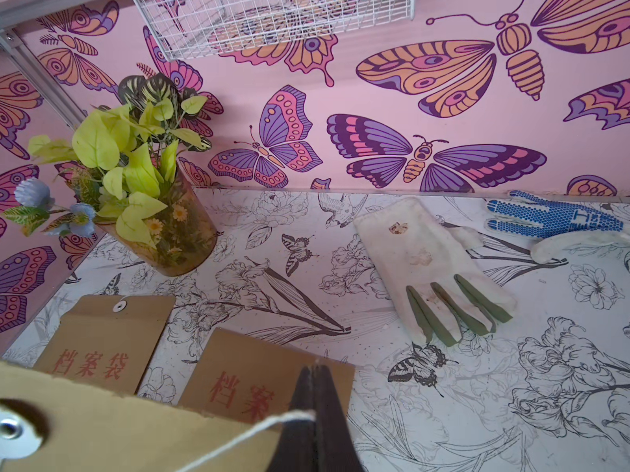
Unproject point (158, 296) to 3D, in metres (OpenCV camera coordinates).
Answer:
(-0.302, 0.109, 0.513)

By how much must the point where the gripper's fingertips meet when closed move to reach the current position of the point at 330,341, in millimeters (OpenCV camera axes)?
(23, 98, 305)

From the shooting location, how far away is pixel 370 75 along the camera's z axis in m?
0.425

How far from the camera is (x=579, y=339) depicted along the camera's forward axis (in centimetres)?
33.9

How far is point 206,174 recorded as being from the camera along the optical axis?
0.694 metres

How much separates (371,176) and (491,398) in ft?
1.303

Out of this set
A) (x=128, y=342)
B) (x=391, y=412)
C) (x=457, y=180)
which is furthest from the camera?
(x=457, y=180)

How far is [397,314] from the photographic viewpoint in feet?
1.323

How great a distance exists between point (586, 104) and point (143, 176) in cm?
68.0

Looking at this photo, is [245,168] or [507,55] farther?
[245,168]

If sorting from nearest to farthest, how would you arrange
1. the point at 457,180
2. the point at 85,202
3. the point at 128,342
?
the point at 85,202
the point at 128,342
the point at 457,180

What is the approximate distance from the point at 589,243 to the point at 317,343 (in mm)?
421

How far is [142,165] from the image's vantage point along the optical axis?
427mm

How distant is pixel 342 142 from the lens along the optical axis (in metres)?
0.524

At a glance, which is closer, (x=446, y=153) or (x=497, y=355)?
(x=497, y=355)

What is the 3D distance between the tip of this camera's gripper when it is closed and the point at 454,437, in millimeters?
314

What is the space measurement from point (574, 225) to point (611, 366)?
192 mm

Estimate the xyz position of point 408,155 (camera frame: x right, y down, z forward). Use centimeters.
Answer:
(18.0, -14.6, 50.9)

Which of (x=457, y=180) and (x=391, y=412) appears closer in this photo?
(x=391, y=412)

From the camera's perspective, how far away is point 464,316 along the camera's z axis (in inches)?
14.57

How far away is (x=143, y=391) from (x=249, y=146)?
464mm

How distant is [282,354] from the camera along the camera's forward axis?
40.3 cm

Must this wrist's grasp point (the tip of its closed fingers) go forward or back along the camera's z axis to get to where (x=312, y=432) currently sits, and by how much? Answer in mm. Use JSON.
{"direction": "back", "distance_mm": 28}

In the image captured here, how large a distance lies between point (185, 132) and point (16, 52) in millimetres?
472

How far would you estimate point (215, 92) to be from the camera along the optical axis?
1.693ft

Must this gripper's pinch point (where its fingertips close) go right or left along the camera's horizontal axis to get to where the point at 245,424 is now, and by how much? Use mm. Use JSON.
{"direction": "left", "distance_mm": 22}

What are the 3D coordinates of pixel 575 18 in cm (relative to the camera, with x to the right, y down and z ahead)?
(31.9, -24.8, 32.1)
